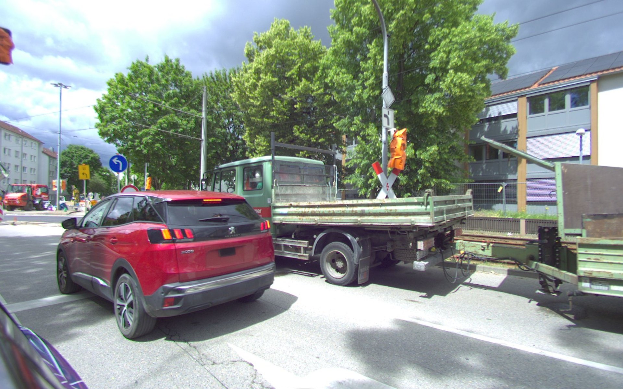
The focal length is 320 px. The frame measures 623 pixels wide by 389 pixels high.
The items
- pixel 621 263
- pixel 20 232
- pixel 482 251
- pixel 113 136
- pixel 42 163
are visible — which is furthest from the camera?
pixel 42 163

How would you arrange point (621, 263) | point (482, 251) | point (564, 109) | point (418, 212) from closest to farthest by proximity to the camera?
point (621, 263)
point (418, 212)
point (482, 251)
point (564, 109)

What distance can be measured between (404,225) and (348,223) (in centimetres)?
93

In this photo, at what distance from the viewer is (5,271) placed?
23.8 feet

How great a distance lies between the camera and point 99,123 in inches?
1190

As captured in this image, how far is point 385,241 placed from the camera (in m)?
5.53

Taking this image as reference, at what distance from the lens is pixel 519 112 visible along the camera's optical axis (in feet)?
68.2

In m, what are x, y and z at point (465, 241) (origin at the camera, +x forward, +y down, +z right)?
(5.04, 0.73, 2.48)

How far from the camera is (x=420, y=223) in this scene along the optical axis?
4446mm

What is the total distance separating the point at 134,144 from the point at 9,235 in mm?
16464

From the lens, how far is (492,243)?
4831mm

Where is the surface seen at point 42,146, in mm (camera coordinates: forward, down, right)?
(75611, -10616, -61837)

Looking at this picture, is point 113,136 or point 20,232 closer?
point 20,232

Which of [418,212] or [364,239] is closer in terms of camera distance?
[418,212]

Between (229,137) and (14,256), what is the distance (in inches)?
991

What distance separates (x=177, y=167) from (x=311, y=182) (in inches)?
1202

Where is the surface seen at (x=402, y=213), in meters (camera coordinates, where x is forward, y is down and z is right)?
(4.64, 0.28, 1.37)

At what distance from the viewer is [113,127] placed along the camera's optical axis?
2664 centimetres

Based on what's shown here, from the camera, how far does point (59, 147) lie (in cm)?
3188

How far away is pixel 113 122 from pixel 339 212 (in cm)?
2863

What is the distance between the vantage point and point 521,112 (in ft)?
67.8

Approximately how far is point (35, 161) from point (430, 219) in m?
92.9

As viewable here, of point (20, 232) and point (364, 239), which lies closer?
point (364, 239)
